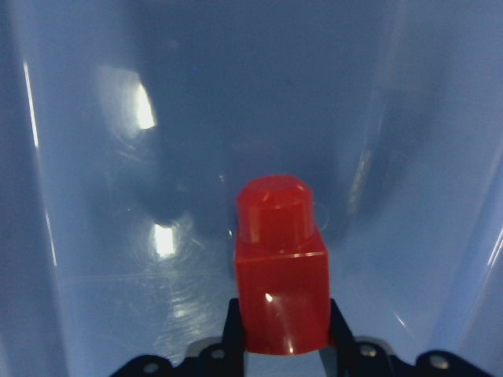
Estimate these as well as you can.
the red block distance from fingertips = 0.044 m
